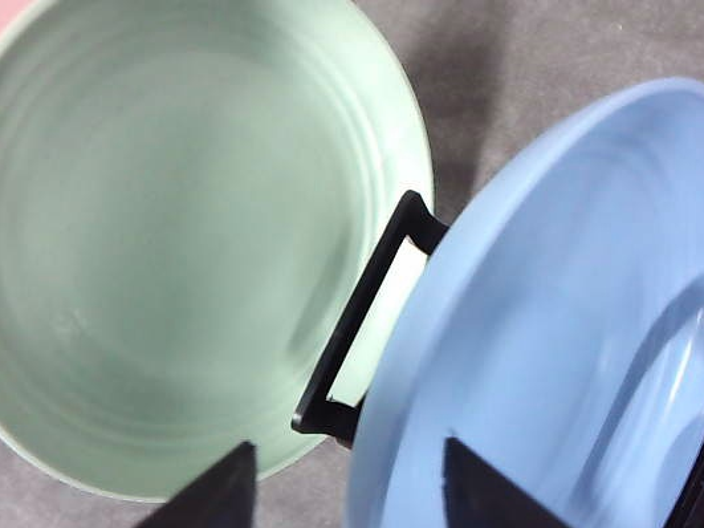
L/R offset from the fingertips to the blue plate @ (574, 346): right by 78 millimeters
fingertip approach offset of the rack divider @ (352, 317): 111 millimeters
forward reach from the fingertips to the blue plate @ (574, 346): 84 millimeters
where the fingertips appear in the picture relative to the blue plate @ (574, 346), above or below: below
